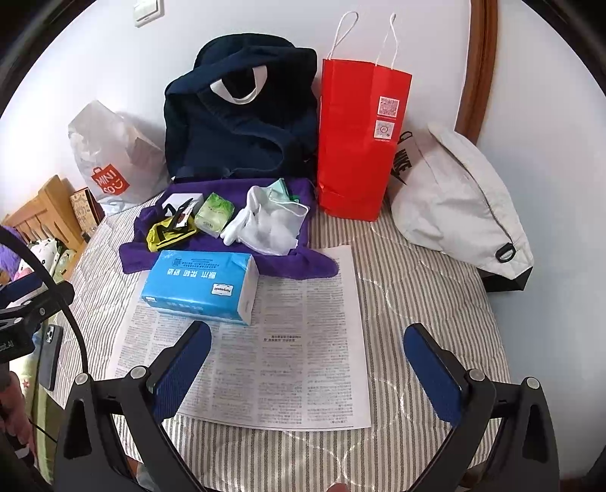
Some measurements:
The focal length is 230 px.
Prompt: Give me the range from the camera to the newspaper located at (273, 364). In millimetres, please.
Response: 264 millimetres

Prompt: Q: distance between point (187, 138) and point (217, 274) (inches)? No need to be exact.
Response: 16 inches

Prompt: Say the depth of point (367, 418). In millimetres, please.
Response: 215 millimetres

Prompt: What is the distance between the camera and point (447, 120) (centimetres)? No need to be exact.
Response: 47 centimetres

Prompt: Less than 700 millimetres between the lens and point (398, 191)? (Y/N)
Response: Y

